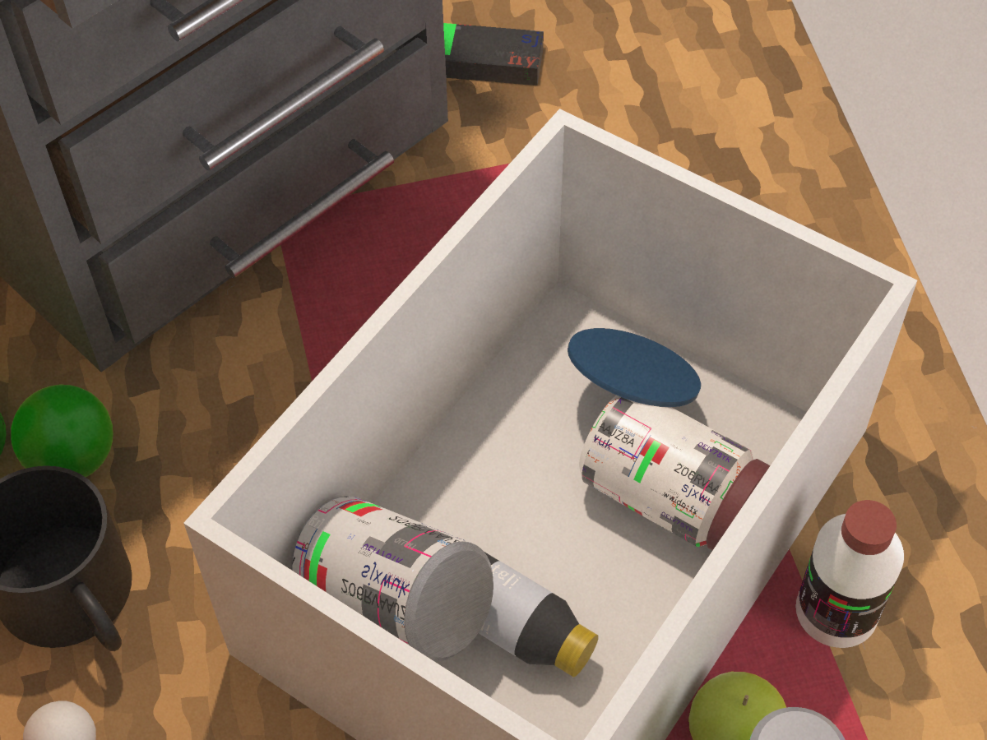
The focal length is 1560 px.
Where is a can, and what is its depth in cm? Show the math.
Position in the image: (397, 574)
Endpoints: (313, 513), (483, 621)
Size in the image = √((483 − 313)² + (621 − 513)²) = 201 px
Physical size ≈ 12.5 cm
Depth = focal length × physical size ÷ size in the image = 1560 × 12.5 ÷ 201 = 97.0 cm
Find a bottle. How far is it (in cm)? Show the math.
Position in the image: (535, 622)
Endpoints: (509, 651), (546, 589)
Size in the image = √((546 − 509)² + (651 − 589)²) = 72 px
Physical size ≈ 4.5 cm
Depth = focal length × physical size ÷ size in the image = 1560 × 4.5 ÷ 72 = 97.5 cm
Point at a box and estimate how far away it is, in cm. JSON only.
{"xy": [493, 53], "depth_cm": 127.8}
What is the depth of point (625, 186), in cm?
103.4
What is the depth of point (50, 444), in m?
1.021
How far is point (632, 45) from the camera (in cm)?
131.2
